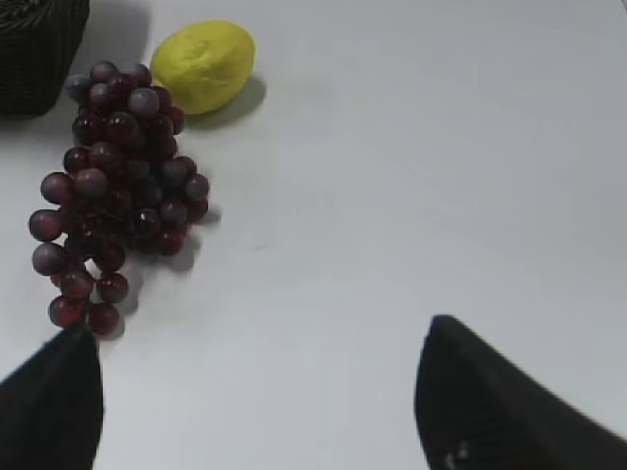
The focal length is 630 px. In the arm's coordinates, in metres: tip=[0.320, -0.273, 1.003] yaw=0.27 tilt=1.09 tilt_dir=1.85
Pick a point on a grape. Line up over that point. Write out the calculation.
Grape: at (120, 193)
Where the gripper would land: below the picture
Offset right in the picture ~ -0.080 m
Offset up in the picture ~ 0.187 m
Picture right, in the arm's axes = (cos(yaw), sin(yaw)) = (cos(0.27), sin(0.27)) = (0.964, 0.267)
Picture up, in the arm's axes = (-sin(yaw), cos(yaw)) = (-0.267, 0.964)
Move = offset right * picture right + offset up * picture up = -0.080 * (0.964, 0.267) + 0.187 * (-0.267, 0.964) = (-0.127, 0.159) m
Goal = tip + move = (0.320, -0.273) + (-0.127, 0.159) = (0.193, -0.114) m
Length of the move = sqrt((-0.127)**2 + 0.159**2) = 0.203 m
Lined up already (within 0.02 m)? 0.203 >= 0.02, so no
